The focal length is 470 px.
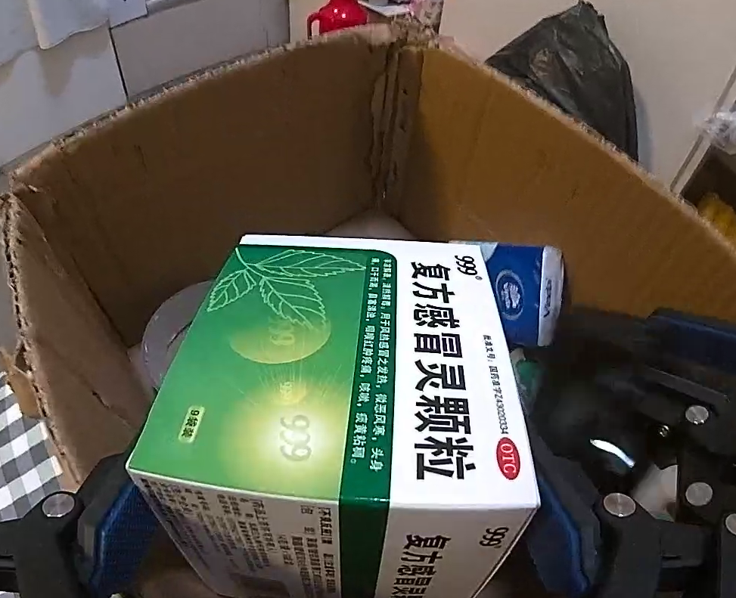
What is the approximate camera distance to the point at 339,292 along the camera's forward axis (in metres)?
0.11

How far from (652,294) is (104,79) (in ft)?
4.52

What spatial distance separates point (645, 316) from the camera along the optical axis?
0.20m

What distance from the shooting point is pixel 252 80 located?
0.19 metres

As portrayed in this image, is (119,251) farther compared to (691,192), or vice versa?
(691,192)

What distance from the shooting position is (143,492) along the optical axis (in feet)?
0.26

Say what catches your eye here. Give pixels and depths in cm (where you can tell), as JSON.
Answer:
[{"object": "grey tape roll", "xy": [166, 338]}, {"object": "green-and-white medicine box", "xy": [346, 398], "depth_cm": 8.8}, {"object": "open cardboard box", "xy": [219, 163], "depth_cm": 21.1}, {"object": "blue-and-white pack", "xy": [528, 292], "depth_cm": 22.7}]

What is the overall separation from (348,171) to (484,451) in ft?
0.76

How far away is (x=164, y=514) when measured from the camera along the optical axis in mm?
83

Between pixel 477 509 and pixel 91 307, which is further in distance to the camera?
pixel 91 307

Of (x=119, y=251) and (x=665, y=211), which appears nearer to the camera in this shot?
(x=665, y=211)

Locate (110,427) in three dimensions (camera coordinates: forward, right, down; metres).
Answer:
(0.132, -0.084, 0.043)

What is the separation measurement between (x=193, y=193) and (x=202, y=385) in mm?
151

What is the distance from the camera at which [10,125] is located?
93.3 cm

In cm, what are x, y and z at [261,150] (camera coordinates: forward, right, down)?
(22.4, -5.4, -7.5)

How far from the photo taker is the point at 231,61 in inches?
52.59

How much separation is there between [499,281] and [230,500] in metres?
0.20

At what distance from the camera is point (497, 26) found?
2.905 feet
